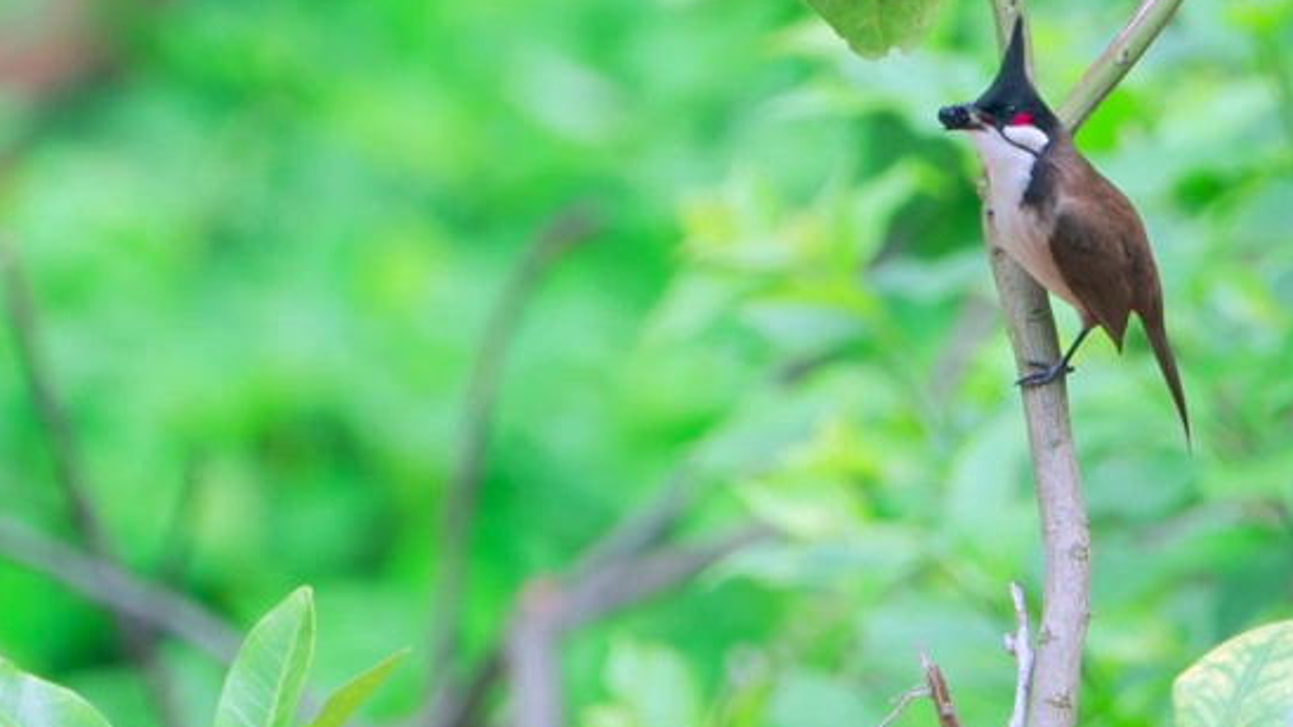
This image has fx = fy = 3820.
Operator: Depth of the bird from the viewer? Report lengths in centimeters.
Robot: 161
